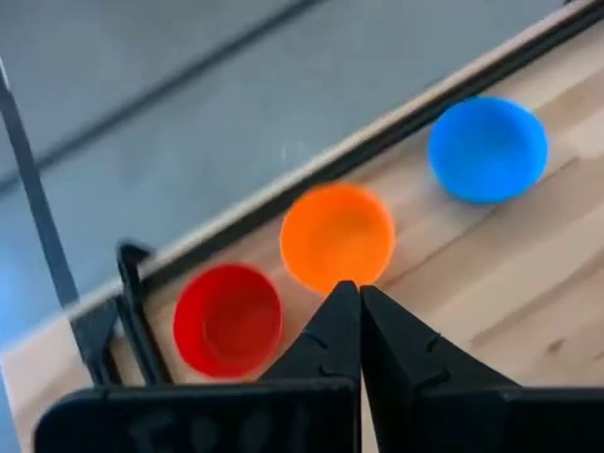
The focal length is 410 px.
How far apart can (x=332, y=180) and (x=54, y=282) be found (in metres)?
1.44

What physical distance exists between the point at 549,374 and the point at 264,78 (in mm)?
1465

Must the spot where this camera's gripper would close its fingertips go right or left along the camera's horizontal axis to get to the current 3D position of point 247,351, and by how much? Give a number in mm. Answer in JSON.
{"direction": "left", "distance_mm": 76}

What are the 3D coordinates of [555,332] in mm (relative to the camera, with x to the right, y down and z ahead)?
(254, 107, 391)

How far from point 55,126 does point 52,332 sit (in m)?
1.58

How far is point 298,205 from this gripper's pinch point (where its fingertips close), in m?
0.34

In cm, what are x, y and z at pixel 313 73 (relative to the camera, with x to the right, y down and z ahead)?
(4.8, -58.0, 154.9)

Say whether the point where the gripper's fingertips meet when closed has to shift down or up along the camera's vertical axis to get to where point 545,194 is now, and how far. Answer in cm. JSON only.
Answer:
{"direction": "up", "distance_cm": 5.6}

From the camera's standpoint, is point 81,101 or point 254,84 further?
point 81,101

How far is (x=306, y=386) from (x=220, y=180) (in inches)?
59.00

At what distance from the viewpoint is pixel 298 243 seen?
45.1 cm

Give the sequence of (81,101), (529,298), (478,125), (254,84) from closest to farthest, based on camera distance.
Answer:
1. (529,298)
2. (478,125)
3. (254,84)
4. (81,101)

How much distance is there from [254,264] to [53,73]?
190.9 centimetres

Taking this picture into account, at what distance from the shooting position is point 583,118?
448 mm

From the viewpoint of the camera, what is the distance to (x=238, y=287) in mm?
466

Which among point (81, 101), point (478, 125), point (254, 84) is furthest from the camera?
point (81, 101)

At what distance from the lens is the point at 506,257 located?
0.42 metres

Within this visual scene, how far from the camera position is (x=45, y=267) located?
1577 mm

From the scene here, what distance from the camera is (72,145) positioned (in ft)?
5.68

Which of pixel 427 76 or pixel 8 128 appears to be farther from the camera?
pixel 8 128

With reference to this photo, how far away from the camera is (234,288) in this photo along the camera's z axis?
1.534ft

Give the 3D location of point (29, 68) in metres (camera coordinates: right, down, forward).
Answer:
(-1.250, -0.727, 1.940)

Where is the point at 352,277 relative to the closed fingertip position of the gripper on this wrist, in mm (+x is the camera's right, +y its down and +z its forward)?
(41, 37, 343)

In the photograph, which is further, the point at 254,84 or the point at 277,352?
the point at 254,84

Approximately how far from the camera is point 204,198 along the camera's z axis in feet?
4.88

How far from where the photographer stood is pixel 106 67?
71.77 inches

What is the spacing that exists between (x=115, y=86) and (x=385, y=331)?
197.9cm
